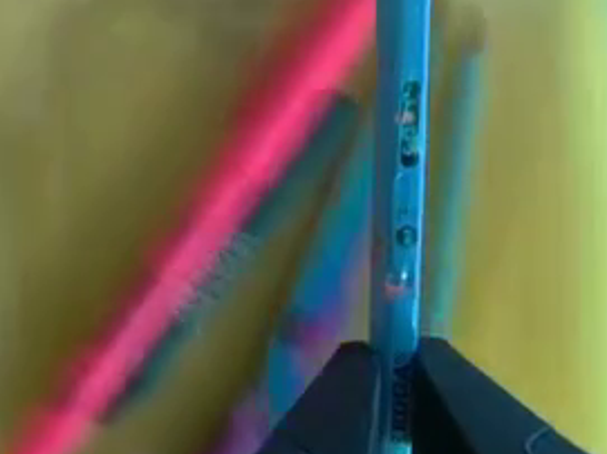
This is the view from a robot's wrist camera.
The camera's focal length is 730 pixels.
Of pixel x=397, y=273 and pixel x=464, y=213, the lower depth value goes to pixel x=397, y=273.
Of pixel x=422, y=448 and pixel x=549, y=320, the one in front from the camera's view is pixel x=422, y=448.
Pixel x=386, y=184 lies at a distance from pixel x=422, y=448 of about 3cm.
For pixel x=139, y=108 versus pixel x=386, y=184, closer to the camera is pixel x=386, y=184.
